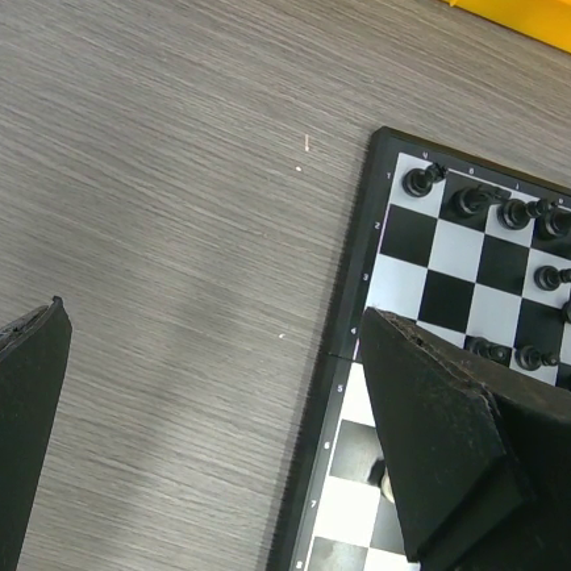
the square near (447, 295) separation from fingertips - 0.20 m
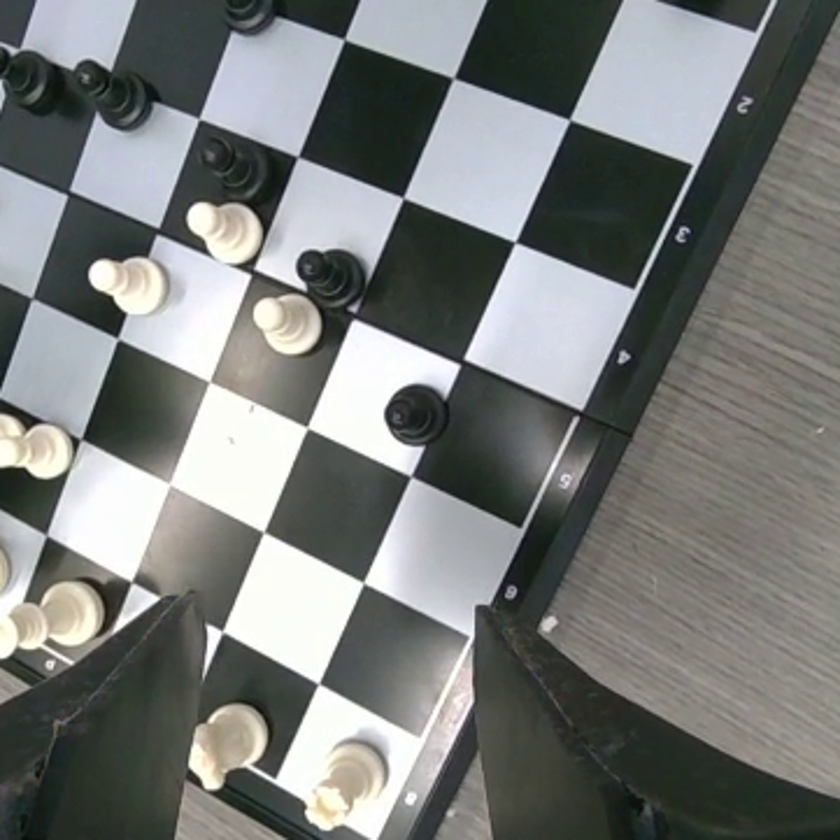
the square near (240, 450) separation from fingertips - 0.11 m
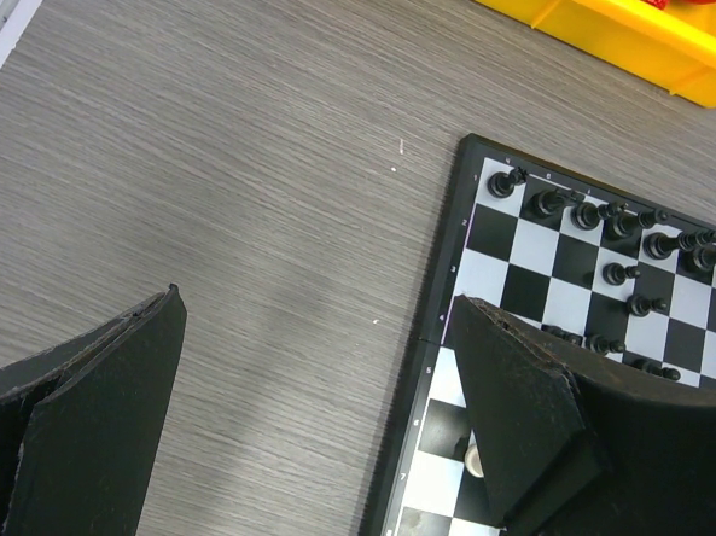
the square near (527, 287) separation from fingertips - 0.20 m
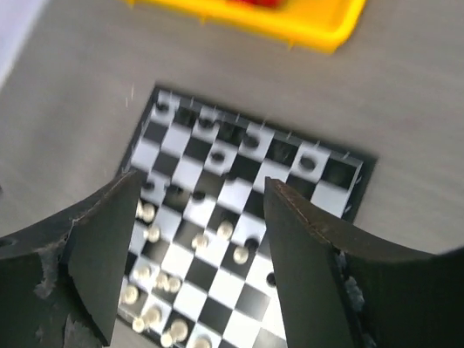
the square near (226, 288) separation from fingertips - 0.26 m
